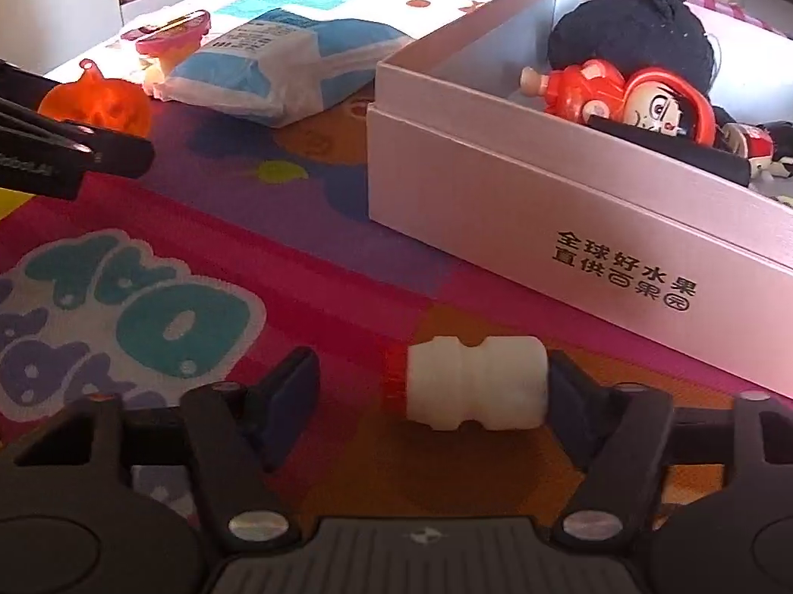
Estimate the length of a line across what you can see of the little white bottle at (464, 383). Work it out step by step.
Physical size ≈ 2.0 cm
Endpoints: (464, 345), (465, 421)
Size in the image = sqrt((465 - 464)^2 + (421 - 345)^2) = 76 px
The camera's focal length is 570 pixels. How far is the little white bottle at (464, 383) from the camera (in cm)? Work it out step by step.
Depth = focal length * physical size / size in the image = 570 * 2.0 / 76 = 15.0 cm
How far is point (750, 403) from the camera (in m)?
0.080
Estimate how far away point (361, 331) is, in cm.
18.2
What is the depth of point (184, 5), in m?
0.439
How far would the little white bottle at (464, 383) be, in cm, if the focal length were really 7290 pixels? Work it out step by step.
Depth = focal length * physical size / size in the image = 7290 * 2.0 / 76 = 191.8 cm
